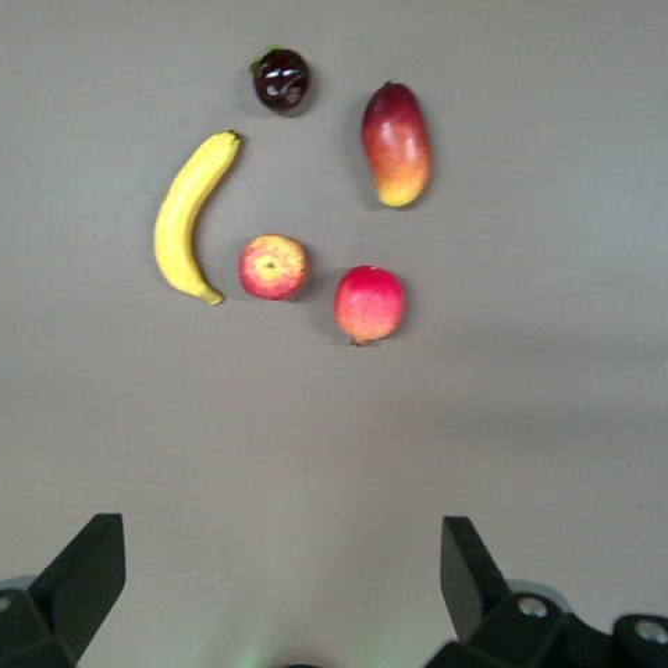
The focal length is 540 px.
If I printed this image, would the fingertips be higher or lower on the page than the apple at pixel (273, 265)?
lower
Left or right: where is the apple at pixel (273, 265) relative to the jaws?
left
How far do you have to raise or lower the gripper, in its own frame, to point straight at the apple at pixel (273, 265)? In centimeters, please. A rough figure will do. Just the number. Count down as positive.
-10
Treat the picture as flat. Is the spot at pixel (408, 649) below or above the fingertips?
below
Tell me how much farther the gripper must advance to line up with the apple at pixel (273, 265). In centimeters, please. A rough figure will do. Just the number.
41
